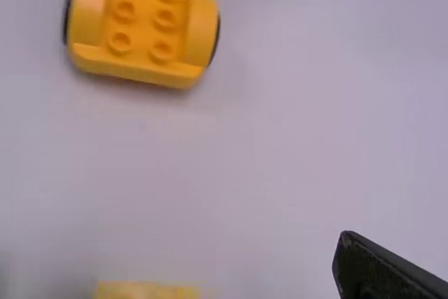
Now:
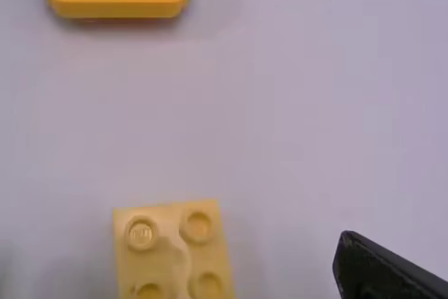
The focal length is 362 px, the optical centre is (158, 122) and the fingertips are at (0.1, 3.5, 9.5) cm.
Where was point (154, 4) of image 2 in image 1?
[171, 75]
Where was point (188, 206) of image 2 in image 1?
[169, 296]
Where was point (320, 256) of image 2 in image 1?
out of view
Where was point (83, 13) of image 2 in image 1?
[101, 70]
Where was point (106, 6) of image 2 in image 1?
[125, 69]
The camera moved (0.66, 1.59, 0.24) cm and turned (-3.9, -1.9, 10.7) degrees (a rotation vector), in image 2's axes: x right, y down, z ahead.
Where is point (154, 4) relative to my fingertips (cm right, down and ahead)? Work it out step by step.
In image 1: (171, 75)
Lens distortion: small
Without the rotation = (171, 75) rotated by (3.9, 1.9, -10.7) degrees = (172, 47)
Shift in y = 47 - 4 = 43 px
Pixels from centre = 47 - 122 = -75 px
Depth = (focal length · move down - pixels from centre · move ahead) / shift = (362 · 1.59 - (-75) · 0.24) / 43 = (575.58 - (-18)) / 43 = 593.58 / 43 = 13.8 cm
Right of the camera = (x - centre x) · depth / focal length = (154 - 158) · 13.8 / 362 = -0.2 cm
Down from the camera = (y - centre y) · depth / focal length = (4 - 122) · 13.8 / 362 = -4.5 cm
Offset = (right, down, depth) - fingertips = (-0.2, -4.5, 13.8) - (0.1, 3.5, 9.5) = (-0.3, -8.0, 4.3) cm
Would the fingertips close on that exact spot? no
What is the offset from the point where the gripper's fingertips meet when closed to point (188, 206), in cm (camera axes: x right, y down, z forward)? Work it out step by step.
In image 1: (169, 296)
Lens distortion: small
Without the rotation = (169, 296) rotated by (3.9, 1.9, -10.7) degrees = (210, 261)
Shift in y = 261 - 206 = 55 px
Pixels from centre = 261 - 122 = 139 px
Depth = (focal length · move down - pixels from centre · move ahead) / shift = (362 · 1.59 - 139 · 0.24) / 55 = (575.58 - 33.36) / 55 = 542.22 / 55 = 9.9 cm
Right of the camera = (x - centre x) · depth / focal length = (188 - 158) · 9.9 / 362 = 0.8 cm
Down from the camera = (y - centre y) · depth / focal length = (206 - 122) · 9.9 / 362 = 2.3 cm
Offset = (right, down, depth) - fingertips = (0.8, 2.3, 9.9) - (0.1, 3.5, 9.5) = (0.7, -1.2, 0.4) cm
Would the fingertips close on that exact spot? maybe
